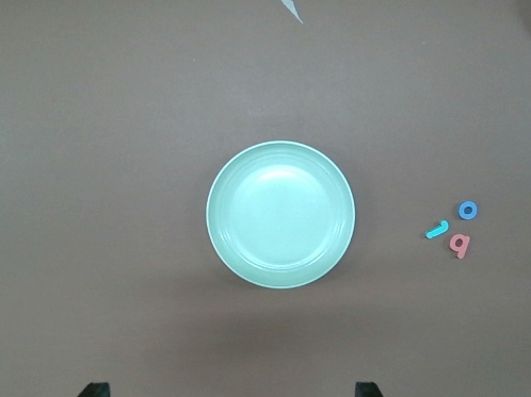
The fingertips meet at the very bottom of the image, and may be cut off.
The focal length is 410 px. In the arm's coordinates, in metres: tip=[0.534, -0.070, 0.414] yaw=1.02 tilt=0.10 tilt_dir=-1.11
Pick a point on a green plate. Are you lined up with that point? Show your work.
Green plate: pixel (279, 201)
Where the gripper would land: (268, 229)
Gap right in the picture: about 0.016 m
Gap up in the picture: about 0.038 m
Picture right, in the arm's axes = (cos(yaw), sin(yaw)) = (cos(1.02), sin(1.02)) = (0.523, 0.852)
Picture up, in the arm's axes = (-sin(yaw), cos(yaw)) = (-0.852, 0.523)
Move = gap right * picture right + gap up * picture up = 0.016 * (0.523, 0.852) + 0.038 * (-0.852, 0.523) = (-0.024, 0.034) m
Goal = tip + move = (0.534, -0.070) + (-0.024, 0.034) = (0.510, -0.036) m
Distance to move = sqrt((-0.024)^2 + 0.034^2) = 0.042 m
Lined up (within 0.02 m)? 0.042 >= 0.02, so no
